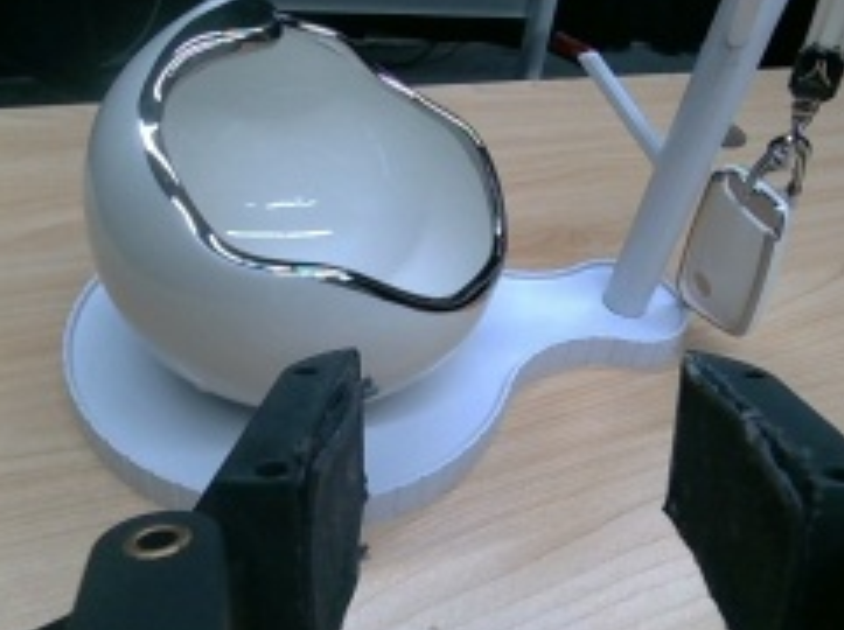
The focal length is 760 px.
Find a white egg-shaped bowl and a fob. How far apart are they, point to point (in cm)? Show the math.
White egg-shaped bowl: pixel (295, 204), depth ≈ 28.9 cm
Fob: pixel (740, 225), depth ≈ 28.8 cm
Offset in the image plane ≈ 16.9 cm
Depth offset = 28.9 − 28.8 = 0.1 cm
Straight-line distance = √(offset in the image plane² + depth offset²) = √(16.9² + 0.1²) = 16.9 cm
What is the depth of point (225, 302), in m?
0.20
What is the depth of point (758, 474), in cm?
8.1
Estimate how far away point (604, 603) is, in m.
0.25
